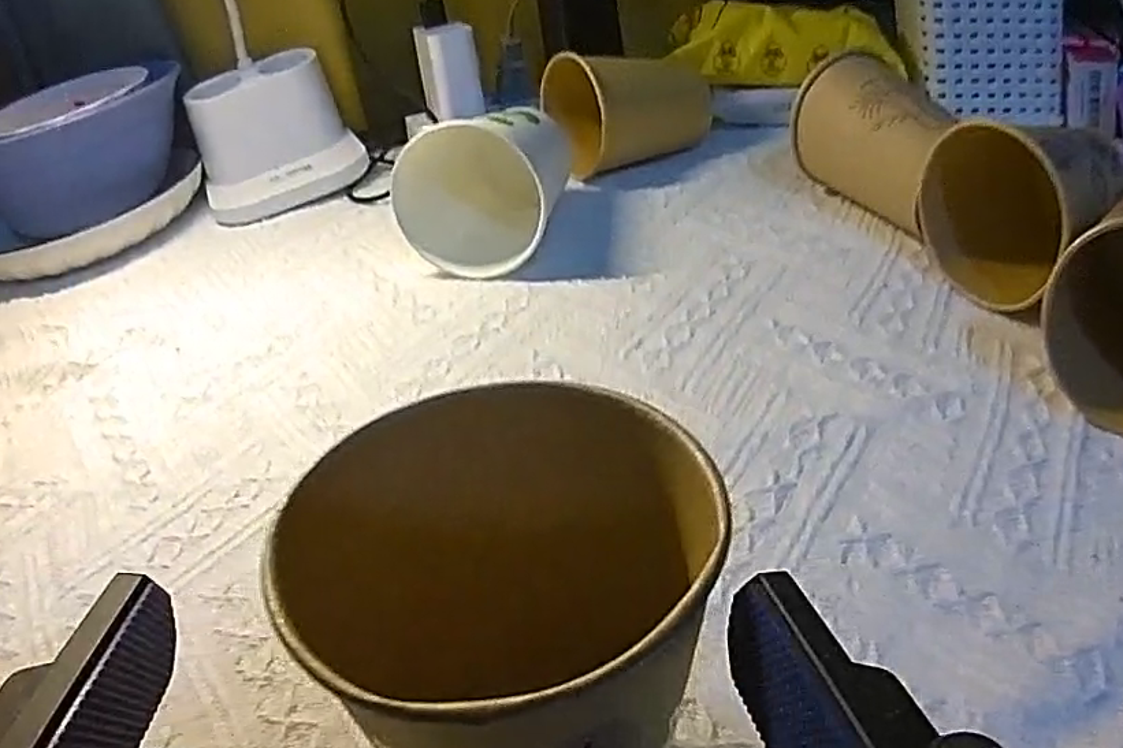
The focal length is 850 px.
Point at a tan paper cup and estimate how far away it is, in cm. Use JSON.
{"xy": [497, 570], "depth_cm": 16.1}
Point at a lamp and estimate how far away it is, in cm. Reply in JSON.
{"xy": [275, 145], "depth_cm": 51.3}
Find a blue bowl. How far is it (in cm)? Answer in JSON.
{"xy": [93, 163], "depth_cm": 45.4}
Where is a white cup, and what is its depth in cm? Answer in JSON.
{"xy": [480, 188], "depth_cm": 36.5}
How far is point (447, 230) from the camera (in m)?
0.38
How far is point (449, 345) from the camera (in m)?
0.33
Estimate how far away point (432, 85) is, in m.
0.48
